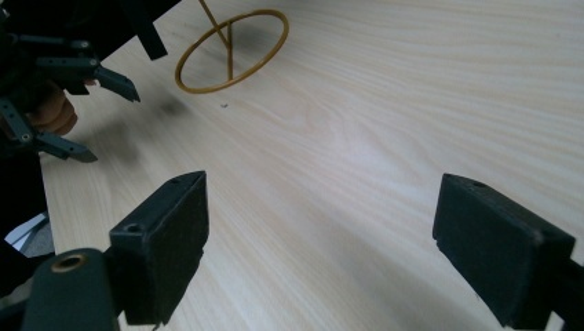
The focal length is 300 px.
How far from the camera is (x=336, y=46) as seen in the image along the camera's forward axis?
30.1 cm

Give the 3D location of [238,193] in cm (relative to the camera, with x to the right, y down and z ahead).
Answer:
(-4.1, 2.2, 23.6)

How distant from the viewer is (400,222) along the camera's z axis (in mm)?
176

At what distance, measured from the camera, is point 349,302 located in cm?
16.1

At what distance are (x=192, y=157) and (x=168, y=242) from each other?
22.7 centimetres

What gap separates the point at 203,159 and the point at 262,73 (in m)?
0.12

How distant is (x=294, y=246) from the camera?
192 millimetres

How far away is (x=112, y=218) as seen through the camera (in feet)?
0.92

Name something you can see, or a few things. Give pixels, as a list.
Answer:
- ring (230, 51)

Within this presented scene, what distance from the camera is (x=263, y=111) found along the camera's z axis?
0.28 metres

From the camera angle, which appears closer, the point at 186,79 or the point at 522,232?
the point at 522,232

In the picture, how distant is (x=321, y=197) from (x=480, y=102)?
0.12 meters

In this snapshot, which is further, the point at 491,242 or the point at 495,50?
the point at 495,50

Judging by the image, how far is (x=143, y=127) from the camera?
1.166 ft

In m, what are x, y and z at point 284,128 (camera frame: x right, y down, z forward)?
(-0.006, -0.031, 0.260)

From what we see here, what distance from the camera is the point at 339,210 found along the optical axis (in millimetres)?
195

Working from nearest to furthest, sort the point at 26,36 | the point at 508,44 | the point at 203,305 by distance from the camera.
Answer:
1. the point at 203,305
2. the point at 508,44
3. the point at 26,36

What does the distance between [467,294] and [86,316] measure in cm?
15.7
